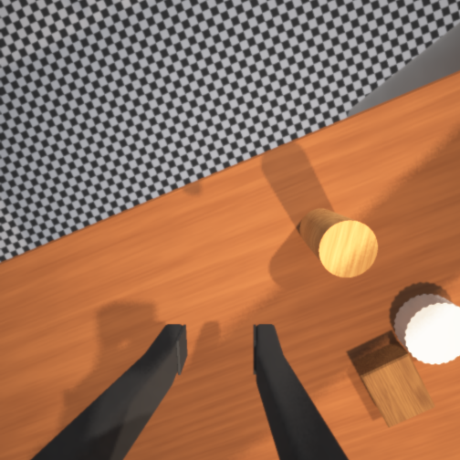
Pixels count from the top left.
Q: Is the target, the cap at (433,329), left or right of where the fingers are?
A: right
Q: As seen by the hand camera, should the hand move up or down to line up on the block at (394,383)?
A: down
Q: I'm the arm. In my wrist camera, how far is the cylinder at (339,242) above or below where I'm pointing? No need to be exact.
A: up by 4 cm
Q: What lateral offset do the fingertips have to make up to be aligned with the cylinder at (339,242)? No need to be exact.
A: right by 7 cm
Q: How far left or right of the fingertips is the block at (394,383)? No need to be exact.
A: right by 14 cm
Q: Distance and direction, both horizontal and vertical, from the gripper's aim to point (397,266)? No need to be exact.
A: right by 15 cm, then up by 0 cm
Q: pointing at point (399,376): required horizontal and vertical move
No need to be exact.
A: right by 14 cm, then down by 9 cm
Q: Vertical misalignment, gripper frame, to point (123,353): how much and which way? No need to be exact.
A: down by 8 cm
